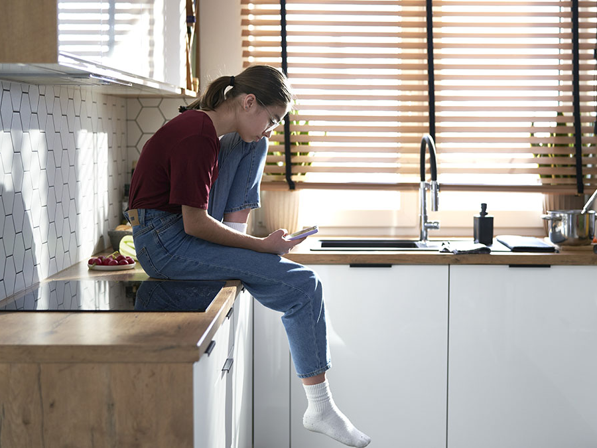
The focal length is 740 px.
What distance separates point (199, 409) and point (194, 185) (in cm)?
66

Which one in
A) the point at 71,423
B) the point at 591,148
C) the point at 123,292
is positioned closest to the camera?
the point at 71,423

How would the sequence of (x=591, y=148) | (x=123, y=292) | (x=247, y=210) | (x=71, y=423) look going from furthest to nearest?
(x=591, y=148)
(x=247, y=210)
(x=123, y=292)
(x=71, y=423)

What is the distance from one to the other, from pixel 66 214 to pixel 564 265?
1766 mm

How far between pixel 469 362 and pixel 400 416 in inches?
13.1

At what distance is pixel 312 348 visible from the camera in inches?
85.8

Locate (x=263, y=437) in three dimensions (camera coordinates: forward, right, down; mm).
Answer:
(2859, -133, 819)

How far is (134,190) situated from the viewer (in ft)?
7.21

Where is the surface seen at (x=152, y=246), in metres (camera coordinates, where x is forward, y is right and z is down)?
(2.17, -0.42, 0.07)

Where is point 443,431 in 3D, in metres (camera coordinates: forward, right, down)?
(2.80, 0.55, 0.78)

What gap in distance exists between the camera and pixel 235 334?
2.28 m

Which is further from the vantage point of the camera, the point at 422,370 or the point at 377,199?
the point at 377,199

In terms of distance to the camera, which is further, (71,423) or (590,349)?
(590,349)

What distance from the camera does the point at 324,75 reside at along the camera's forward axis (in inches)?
128

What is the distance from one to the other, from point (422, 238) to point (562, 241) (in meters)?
0.55

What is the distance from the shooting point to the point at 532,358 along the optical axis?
108 inches

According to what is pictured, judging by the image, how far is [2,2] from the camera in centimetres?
153

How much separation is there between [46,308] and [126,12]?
817 millimetres

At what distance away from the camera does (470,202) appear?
3.37m

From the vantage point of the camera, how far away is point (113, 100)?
10.0ft

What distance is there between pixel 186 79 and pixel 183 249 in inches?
38.8

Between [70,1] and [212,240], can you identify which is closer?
[70,1]

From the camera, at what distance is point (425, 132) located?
324 centimetres
